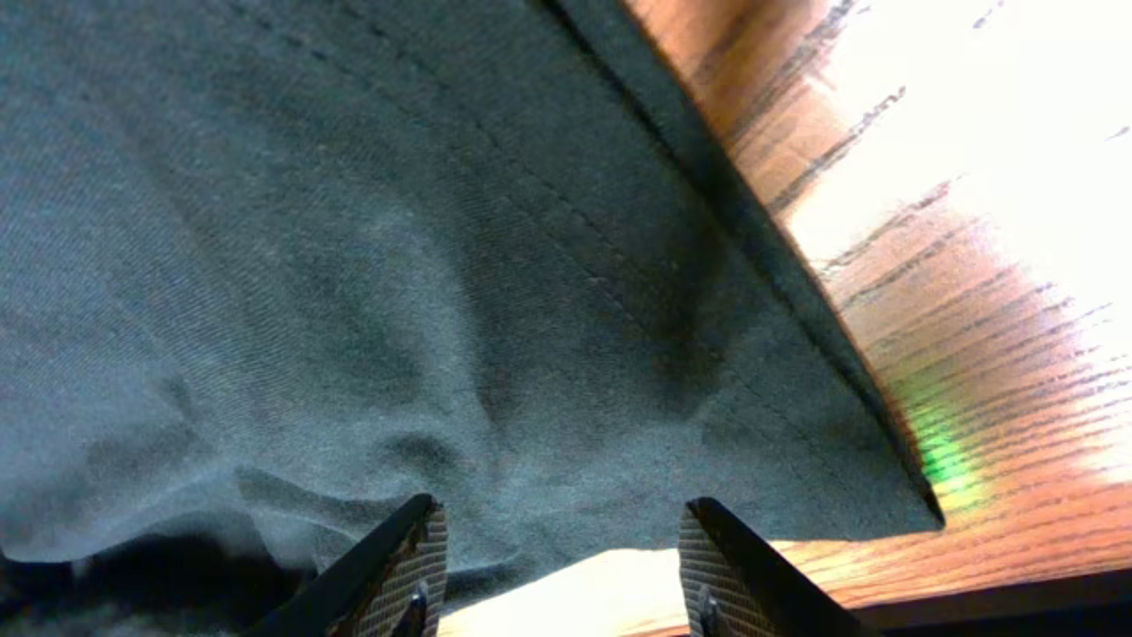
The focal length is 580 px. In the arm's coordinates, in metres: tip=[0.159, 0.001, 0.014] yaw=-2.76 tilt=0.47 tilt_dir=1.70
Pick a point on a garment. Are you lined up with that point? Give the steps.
Garment: at (398, 271)
Going straight down, the gripper lands at: (571, 446)
Gap right in the image ≈ -0.027 m
Gap up in the image ≈ 0.035 m
Image right, in the arm's axes = (cos(yaw), sin(yaw)) = (cos(-2.76), sin(-2.76)) = (-0.928, -0.372)
Image up, in the arm's axes = (-sin(yaw), cos(yaw)) = (0.372, -0.928)
Move = gap right × image right + gap up × image up = -0.027 × (-0.928, -0.372) + 0.035 × (0.372, -0.928) = (0.038, -0.022) m
Goal = tip + move = (0.159, 0.001) + (0.038, -0.022) = (0.197, -0.021) m
Distance to move = √(0.038² + (-0.022)²) = 0.044 m
Lined up (within 0.02 m)? 0.044 ≥ 0.02, so no
